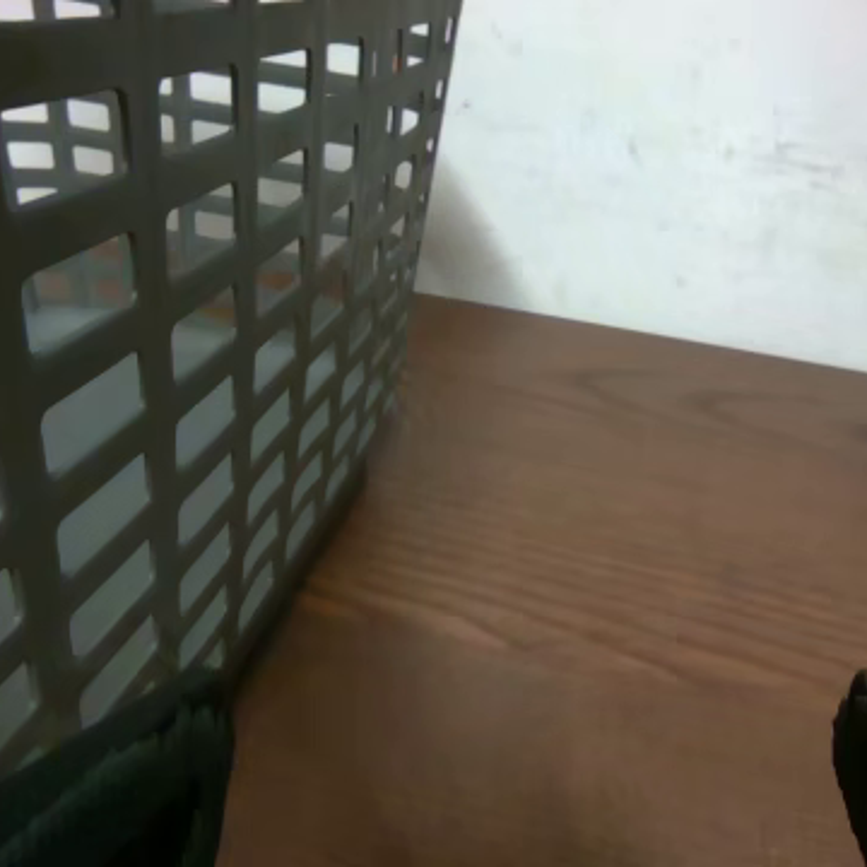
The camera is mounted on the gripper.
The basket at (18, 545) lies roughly 8.7 cm from the fingertips.
